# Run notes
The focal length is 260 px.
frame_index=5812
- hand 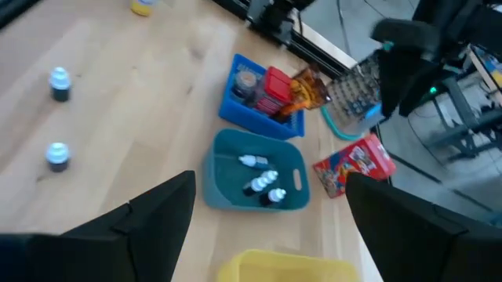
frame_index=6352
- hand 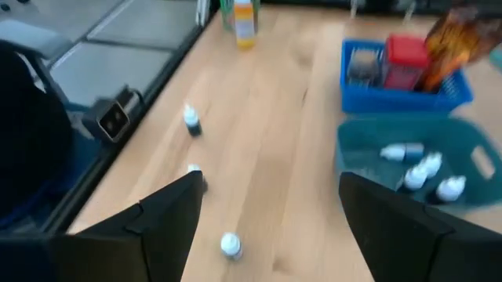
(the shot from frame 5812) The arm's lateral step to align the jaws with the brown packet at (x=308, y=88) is 9.1 cm to the right.
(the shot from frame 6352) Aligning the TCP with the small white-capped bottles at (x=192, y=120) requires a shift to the left.
